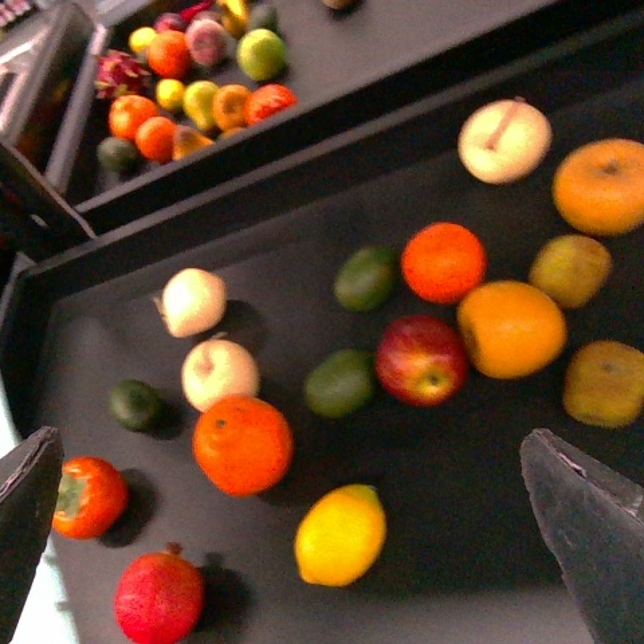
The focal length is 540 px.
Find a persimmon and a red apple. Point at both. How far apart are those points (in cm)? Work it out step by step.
Persimmon: at (89, 494), depth ≈ 57.0 cm
Red apple: at (420, 358), depth ≈ 46.7 cm
Difference across the image ≈ 35.4 cm
Depth difference = 57.0 - 46.7 = 10.3 cm
Straight-line distance = √(difference across the image² + depth difference²) = √(35.4² + 10.3²) = 36.9 cm
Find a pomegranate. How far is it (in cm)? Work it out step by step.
Pixel: (158, 597)
Edges: (114, 593), (204, 593)
Size in the image = 204 - 114 = 90 px
Physical size ≈ 8.1 cm
Distance = focal length · physical size / size in the image = 540 · 8.1 / 90 = 48.6 cm
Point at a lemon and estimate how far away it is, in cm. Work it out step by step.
Pixel: (340, 534)
Edges: (340, 487), (340, 586)
Size in the image = 586 - 487 = 99 px
Physical size ≈ 7.8 cm
Distance = focal length · physical size / size in the image = 540 · 7.8 / 99 = 42.5 cm
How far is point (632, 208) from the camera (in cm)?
47.7
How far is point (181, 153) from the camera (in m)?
0.88
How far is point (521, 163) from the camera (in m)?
0.57
